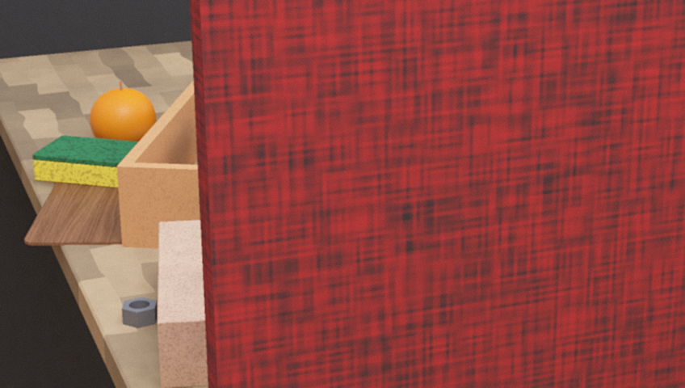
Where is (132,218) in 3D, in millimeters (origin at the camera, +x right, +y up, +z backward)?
(-184, -22, -1295)

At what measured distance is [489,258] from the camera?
757 millimetres

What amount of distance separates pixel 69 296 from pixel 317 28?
1.446m

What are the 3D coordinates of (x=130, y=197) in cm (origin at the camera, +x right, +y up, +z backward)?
(-18.5, -0.3, -128.9)

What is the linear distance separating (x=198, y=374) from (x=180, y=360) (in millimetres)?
17

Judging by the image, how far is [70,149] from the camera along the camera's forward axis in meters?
1.471

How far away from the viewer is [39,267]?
2.037 m

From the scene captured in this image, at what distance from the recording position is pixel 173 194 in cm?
128.2

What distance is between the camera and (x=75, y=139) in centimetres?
150.0

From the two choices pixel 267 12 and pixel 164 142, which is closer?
pixel 267 12

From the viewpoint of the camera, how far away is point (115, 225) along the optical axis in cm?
134.7

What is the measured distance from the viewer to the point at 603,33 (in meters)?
0.737

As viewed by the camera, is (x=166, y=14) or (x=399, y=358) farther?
(x=166, y=14)

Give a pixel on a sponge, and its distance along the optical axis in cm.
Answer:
[81, 161], 144.2 cm

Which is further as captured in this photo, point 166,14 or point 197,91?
point 166,14

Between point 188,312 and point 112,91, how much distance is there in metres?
0.539

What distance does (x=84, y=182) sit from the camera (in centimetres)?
144.9

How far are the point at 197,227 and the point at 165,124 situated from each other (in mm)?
215
